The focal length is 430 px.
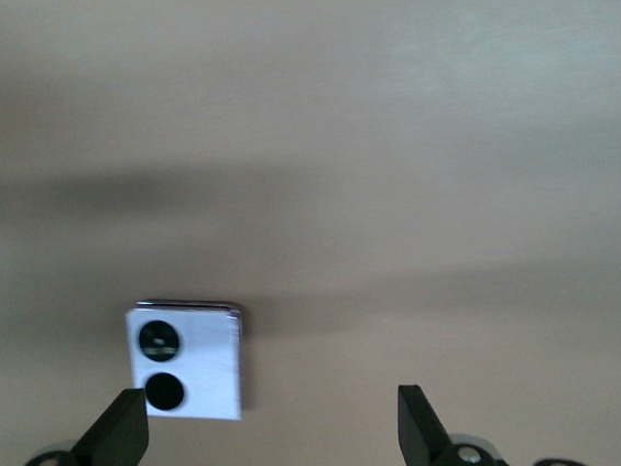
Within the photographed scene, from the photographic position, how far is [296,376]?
0.999ft

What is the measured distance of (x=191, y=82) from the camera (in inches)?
10.22

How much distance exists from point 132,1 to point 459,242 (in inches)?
9.78

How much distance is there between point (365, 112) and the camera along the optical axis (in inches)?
10.19

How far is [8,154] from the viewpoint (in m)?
0.276

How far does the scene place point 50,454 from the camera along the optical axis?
10.3cm

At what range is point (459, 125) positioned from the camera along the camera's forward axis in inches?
10.14

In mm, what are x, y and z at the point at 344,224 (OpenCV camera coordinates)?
(22, -6, 276)

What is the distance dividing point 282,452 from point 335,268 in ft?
0.504

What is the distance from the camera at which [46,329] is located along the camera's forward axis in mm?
306

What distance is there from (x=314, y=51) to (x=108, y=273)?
20.1 centimetres

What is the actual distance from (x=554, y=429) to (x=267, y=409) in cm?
20.7

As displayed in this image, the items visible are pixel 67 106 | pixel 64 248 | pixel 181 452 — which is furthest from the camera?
pixel 181 452

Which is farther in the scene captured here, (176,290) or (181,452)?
(181,452)

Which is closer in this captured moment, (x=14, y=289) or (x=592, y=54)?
(x=592, y=54)

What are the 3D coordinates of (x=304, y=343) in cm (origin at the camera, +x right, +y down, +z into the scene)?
(-0.4, 7.7, 29.8)

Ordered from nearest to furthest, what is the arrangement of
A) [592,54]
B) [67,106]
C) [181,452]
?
[592,54], [67,106], [181,452]

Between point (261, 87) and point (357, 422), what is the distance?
9.53 inches

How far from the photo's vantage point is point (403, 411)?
140 mm

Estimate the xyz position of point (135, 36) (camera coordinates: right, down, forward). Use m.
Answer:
(-0.106, -0.118, 0.255)

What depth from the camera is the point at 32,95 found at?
0.872 ft

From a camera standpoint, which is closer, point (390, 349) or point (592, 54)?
point (592, 54)

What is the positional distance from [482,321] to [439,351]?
0.036 metres
